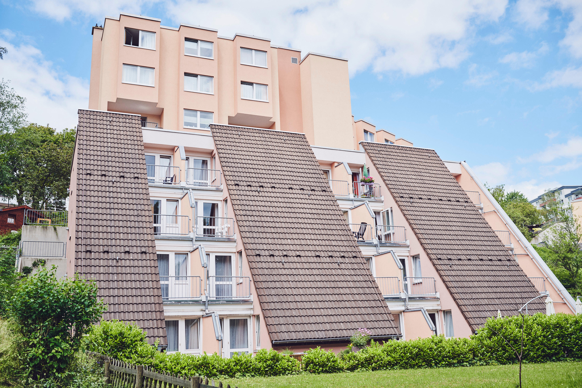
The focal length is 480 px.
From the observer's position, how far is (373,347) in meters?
16.7

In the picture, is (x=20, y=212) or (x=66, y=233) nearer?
(x=66, y=233)

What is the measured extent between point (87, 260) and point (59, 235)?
1254 centimetres

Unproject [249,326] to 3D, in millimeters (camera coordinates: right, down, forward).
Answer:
(-1779, 5649, 20391)

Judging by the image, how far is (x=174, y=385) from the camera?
24.1 feet

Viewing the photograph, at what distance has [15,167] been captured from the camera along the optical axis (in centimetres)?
4662

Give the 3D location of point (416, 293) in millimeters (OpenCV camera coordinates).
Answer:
(6467, 5119, 24703)

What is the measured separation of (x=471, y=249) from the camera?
82.3ft

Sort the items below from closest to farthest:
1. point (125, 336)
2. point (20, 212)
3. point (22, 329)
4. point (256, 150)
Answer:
point (22, 329), point (125, 336), point (256, 150), point (20, 212)

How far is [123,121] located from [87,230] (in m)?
7.64

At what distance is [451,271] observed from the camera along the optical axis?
2331 cm

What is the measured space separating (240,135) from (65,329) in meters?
17.7

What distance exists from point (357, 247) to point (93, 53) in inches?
888

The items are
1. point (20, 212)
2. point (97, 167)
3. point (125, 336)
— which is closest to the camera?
point (125, 336)

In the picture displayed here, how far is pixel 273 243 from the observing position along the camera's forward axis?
2138cm

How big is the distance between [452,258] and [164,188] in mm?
14693

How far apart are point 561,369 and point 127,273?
15089mm

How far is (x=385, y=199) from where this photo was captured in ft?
90.2

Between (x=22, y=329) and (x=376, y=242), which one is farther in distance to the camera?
(x=376, y=242)

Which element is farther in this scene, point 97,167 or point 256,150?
point 256,150

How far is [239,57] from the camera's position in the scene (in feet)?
109

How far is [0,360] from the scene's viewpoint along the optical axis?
9.30 metres

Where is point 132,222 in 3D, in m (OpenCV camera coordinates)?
(-6.66, 1.19, 20.22)
